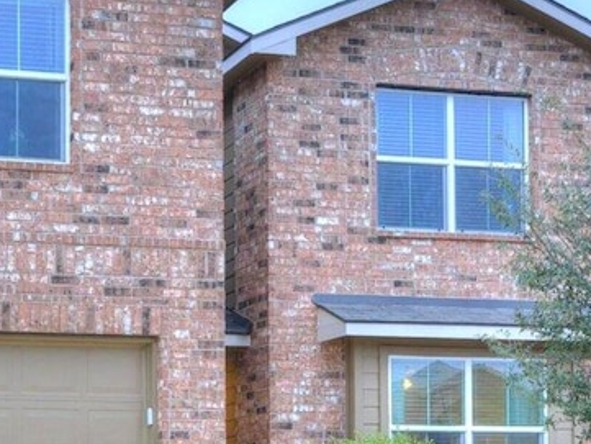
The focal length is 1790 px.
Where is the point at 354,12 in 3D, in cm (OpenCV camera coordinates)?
(65, -232, 1983)

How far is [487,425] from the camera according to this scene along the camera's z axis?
19639 mm

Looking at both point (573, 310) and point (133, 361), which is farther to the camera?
point (133, 361)

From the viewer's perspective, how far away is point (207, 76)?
18.2 meters

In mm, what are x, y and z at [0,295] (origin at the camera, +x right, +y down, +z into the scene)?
(-2833, 708, 17240)

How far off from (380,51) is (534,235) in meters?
5.60

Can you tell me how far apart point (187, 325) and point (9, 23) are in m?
3.46

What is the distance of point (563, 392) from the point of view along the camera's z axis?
48.9 feet

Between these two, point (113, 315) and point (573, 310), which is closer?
point (573, 310)

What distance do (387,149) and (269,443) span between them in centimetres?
354

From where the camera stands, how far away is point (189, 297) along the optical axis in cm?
1786

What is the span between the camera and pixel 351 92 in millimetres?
19983

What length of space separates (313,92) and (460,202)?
2.11 m

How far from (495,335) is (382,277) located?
1628 millimetres

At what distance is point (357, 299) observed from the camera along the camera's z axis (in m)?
19.7

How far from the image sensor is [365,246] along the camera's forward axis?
19.8 meters

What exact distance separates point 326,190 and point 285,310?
1405 mm

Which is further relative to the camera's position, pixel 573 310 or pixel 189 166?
pixel 189 166

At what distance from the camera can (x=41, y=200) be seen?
57.4 ft

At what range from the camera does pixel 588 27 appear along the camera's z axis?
20.5 metres

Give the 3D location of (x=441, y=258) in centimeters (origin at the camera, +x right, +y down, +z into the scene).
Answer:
(164, 41, 2014)
